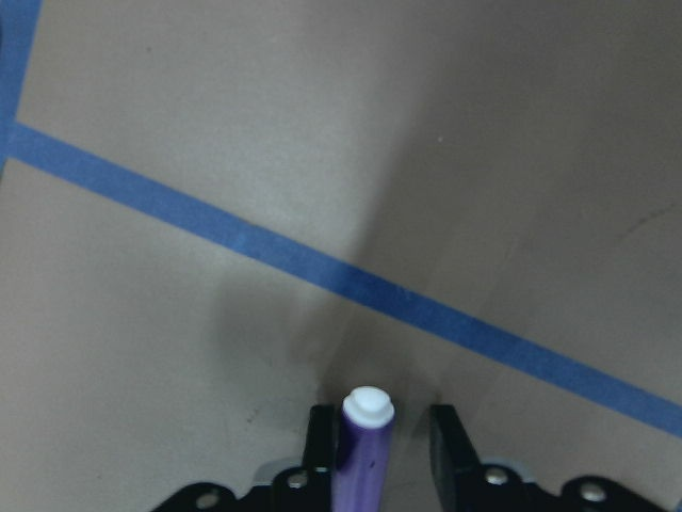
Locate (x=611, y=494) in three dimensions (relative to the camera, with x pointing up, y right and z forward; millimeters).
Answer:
(-50, 56, 103)

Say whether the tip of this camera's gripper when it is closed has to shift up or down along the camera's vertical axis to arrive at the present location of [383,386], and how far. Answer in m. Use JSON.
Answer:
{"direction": "up", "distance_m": 0.018}

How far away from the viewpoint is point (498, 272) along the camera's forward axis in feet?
0.454

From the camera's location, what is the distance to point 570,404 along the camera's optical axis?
152mm

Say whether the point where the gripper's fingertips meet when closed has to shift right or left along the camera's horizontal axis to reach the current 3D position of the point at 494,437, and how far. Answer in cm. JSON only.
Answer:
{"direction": "right", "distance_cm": 3.6}

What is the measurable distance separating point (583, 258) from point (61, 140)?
0.475ft

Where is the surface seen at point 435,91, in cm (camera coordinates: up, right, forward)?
(4.1, 2.2, 12.3)

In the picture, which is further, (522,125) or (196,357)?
(196,357)

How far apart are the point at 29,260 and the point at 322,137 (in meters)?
0.091

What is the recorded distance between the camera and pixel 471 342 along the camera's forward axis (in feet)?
0.478

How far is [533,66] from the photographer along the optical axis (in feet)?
0.397

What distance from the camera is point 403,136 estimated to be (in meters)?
0.127

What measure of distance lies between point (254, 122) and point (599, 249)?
0.099 m

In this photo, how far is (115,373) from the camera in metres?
0.152

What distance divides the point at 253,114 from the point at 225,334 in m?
0.064

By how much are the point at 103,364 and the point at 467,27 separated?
0.140 m

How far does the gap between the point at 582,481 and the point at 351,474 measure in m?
0.066

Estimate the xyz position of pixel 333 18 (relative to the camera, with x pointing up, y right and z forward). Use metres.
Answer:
(0.057, -0.003, 0.119)

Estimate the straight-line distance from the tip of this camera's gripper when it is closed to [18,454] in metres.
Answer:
0.121

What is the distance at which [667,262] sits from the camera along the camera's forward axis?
0.448 ft

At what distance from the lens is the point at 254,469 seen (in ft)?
0.533

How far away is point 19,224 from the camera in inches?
5.41

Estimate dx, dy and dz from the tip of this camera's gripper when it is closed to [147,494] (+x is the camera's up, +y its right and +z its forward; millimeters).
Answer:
(-23, -79, 7)

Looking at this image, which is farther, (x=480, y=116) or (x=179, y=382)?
(x=179, y=382)

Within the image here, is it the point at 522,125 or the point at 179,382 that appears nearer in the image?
the point at 522,125
